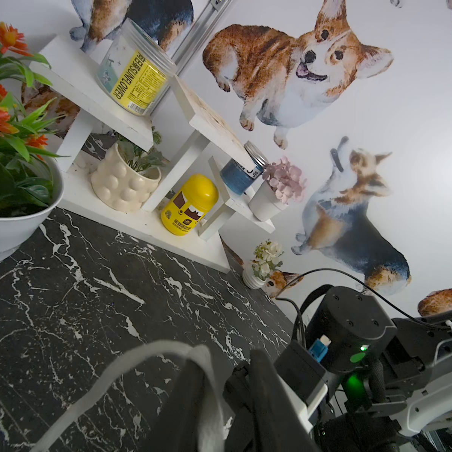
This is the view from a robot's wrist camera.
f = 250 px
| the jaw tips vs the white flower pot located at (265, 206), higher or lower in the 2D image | lower |
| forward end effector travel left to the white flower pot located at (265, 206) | 15.5 inches |
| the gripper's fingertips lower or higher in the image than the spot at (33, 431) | higher |
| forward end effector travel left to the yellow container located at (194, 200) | 15.5 inches |
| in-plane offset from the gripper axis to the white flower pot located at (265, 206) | 2.7 inches right, 4.4 inches down |
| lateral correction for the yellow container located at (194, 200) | left |
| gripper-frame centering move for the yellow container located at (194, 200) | 2.8 inches left, 4.0 inches down |
